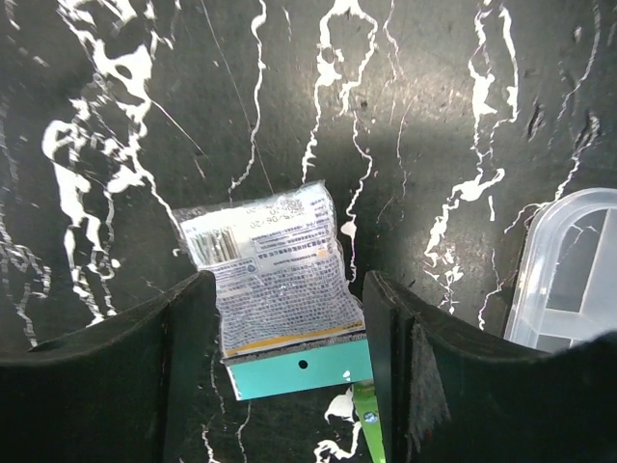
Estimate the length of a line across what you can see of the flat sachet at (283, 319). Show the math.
Actual size ≈ 9.7 cm
Edges: (251, 201), (302, 389)
Size in the image = sqrt((302 - 251)^2 + (389 - 201)^2) = 195 px
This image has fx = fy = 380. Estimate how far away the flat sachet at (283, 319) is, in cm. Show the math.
Distance from the camera = focal length * actual size / size in the image = 380 * 9.7 / 195 = 18.9 cm
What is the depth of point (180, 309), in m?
0.10
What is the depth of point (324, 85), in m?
0.16
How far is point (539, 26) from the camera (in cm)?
14.8
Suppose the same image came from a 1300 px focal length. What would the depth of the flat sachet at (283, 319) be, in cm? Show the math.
Distance from the camera = focal length * actual size / size in the image = 1300 * 9.7 / 195 = 64.7 cm
